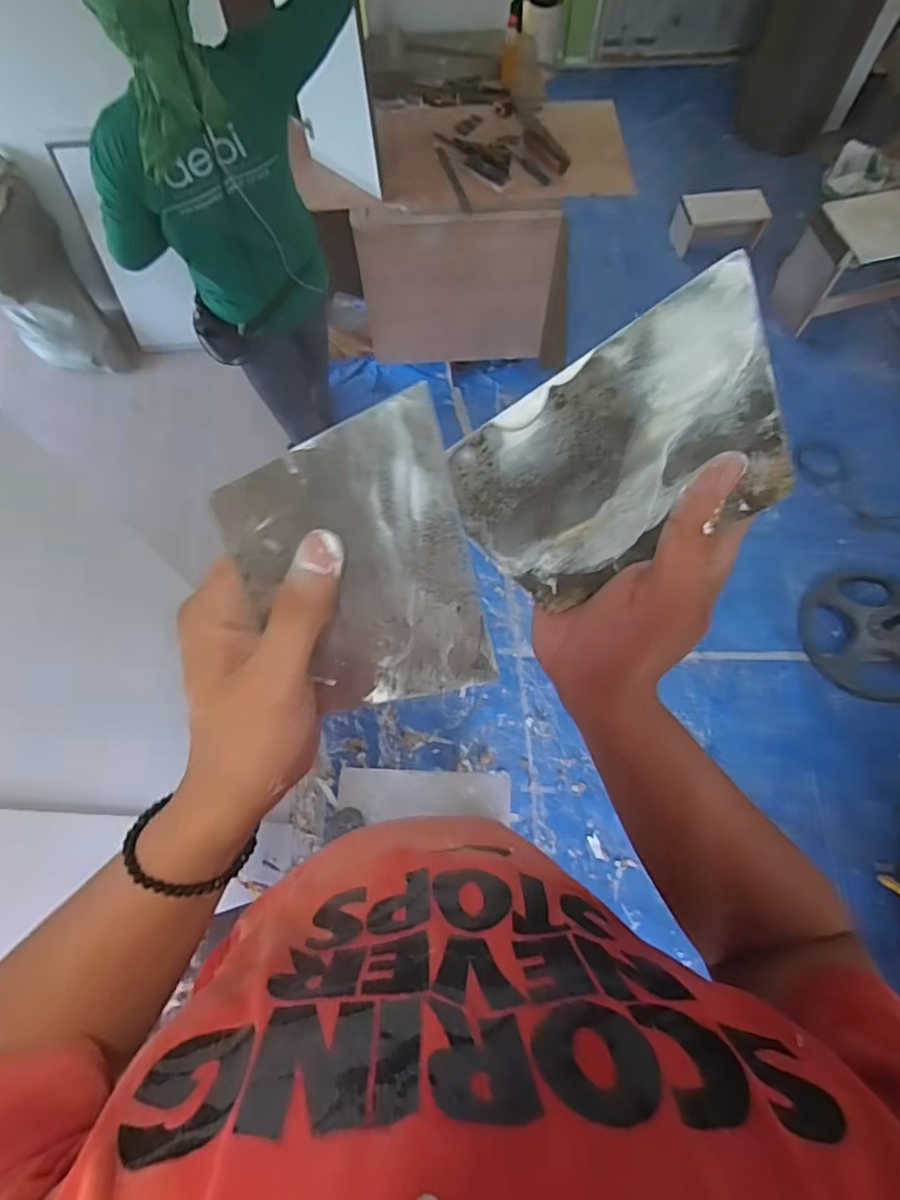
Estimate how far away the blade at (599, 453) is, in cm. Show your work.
Edges: (468, 536), (764, 330)
Real span ≈ 15.0 cm
Span in pixels = sqrt((764 - 468)^2 + (536 - 330)^2) = 361 px
Focal length ≈ 600 px
Depth = focal length * real span / span in pixels = 600 * 15.0 / 361 = 24.9 cm
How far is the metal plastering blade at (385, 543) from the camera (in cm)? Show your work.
Edges: (357, 413), (432, 696)
Real span ≈ 13.2 cm
Span in pixels = sqrt((432 - 357)^2 + (696 - 413)^2) = 293 px
Depth = focal length * real span / span in pixels = 600 * 13.2 / 293 = 27.0 cm
